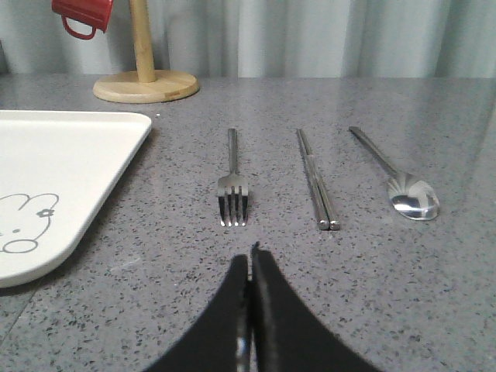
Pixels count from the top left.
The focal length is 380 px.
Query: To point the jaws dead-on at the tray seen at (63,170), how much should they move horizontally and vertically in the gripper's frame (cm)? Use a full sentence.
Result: The alignment correction needed for the tray seen at (63,170) in the tool frame is 16 cm left and 4 cm down.
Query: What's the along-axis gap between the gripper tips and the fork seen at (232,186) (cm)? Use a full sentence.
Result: In the pointing direction, the distance still to close between the jaws and the fork seen at (232,186) is 17 cm.
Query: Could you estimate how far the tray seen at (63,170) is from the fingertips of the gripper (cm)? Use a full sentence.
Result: Measured at the fingertips, my distance to the tray seen at (63,170) is 28 cm.
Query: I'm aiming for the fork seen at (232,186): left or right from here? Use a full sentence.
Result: The fork seen at (232,186) lies to the gripper's left.
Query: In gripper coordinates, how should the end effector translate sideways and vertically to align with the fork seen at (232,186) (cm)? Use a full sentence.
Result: To center the fork seen at (232,186) on the tool axis, the gripper moves 1 cm left and 4 cm down.
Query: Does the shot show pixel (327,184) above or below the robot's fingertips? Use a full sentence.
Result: In the shot, pixel (327,184) is above the robot's fingertips.
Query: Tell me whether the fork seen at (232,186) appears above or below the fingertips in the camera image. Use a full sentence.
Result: The fork seen at (232,186) appears above the fingertips in the camera image.
